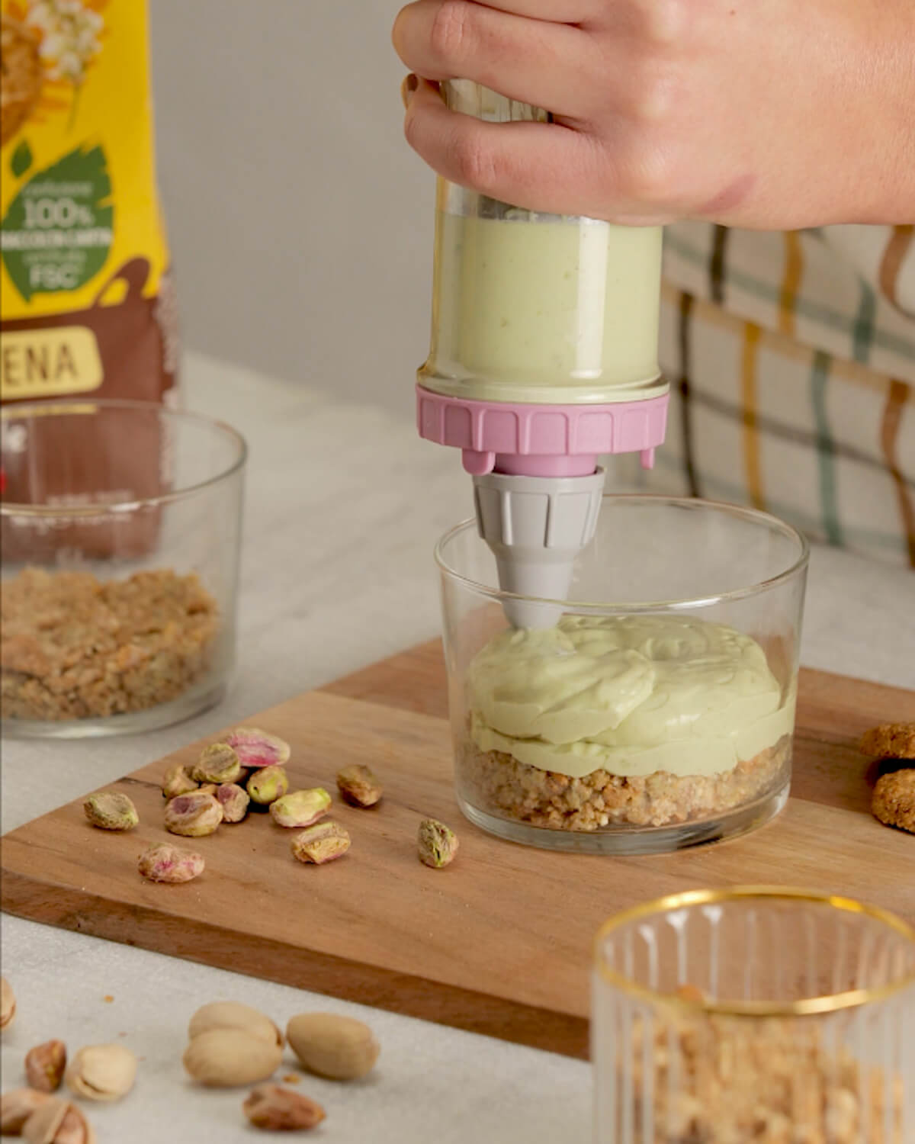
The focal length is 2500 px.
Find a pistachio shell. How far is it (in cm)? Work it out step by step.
Location: (230, 1058)
Endpoints: (183, 1057), (281, 1058)
Span in the image = √((281 - 183)² + (1058 - 1057)²) = 98 px
Real span ≈ 2.0 cm
Depth = focal length × real span / span in the image = 2500 × 2.0 / 98 = 51.0 cm
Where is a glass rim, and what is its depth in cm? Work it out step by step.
Location: (645, 605)
Endpoints: (443, 571), (807, 547)
Span in the image = √((807 - 443)² + (571 - 547)²) = 365 px
Real span ≈ 8.9 cm
Depth = focal length × real span / span in the image = 2500 × 8.9 / 365 = 61.0 cm
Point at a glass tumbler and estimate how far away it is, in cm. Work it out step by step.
Location: (631, 679)
Endpoints: (460, 793), (807, 563)
Span in the image = √((807 - 460)² + (793 - 563)²) = 416 px
Real span ≈ 9.7 cm
Depth = focal length × real span / span in the image = 2500 × 9.7 / 416 = 58.3 cm
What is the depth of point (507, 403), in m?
0.552
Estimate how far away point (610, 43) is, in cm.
54.1
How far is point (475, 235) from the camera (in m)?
0.552
